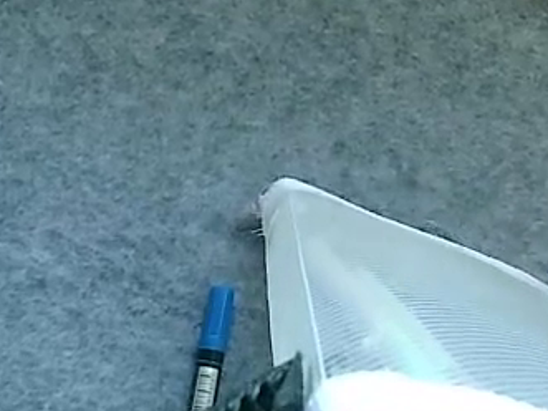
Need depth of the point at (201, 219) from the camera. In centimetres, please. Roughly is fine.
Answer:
~32 centimetres
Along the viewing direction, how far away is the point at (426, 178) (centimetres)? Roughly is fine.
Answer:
~35 centimetres
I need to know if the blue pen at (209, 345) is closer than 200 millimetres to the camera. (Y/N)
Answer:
N
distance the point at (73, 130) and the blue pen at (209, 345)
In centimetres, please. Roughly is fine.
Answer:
~11 centimetres
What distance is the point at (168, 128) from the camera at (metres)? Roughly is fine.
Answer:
~0.34 metres
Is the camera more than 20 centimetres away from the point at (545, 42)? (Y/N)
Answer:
Y
